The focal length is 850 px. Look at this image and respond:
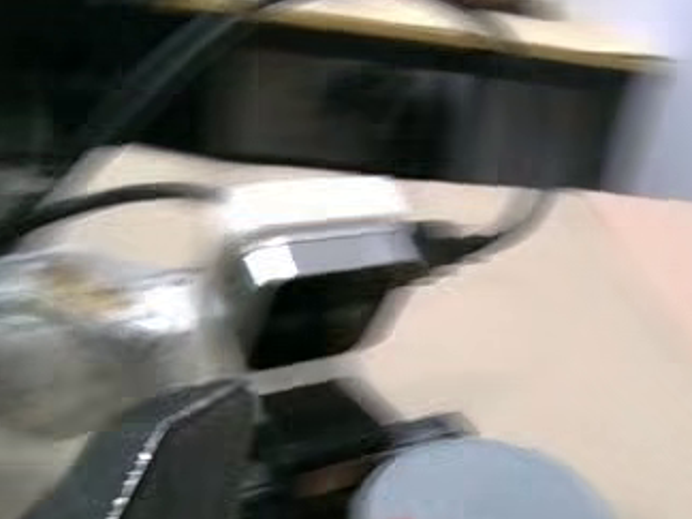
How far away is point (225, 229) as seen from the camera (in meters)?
0.215

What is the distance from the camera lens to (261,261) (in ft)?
0.681

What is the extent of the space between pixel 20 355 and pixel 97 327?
0.025 metres

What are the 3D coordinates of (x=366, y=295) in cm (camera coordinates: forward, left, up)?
(22.6, -0.6, -1.0)

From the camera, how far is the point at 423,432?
0.265 metres

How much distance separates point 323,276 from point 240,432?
4.50 inches

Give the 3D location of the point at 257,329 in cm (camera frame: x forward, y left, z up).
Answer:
(22.0, 2.2, -1.8)

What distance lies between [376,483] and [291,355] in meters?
0.044

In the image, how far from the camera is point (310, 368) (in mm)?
252

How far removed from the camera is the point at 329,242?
218mm

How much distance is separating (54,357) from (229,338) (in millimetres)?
83

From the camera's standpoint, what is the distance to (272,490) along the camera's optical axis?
23.2cm

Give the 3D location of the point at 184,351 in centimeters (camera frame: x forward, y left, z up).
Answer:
(28.3, 5.2, -3.0)

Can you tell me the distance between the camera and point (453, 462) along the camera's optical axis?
0.227 metres

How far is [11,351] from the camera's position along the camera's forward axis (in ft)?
0.924

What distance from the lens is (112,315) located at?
0.288 m
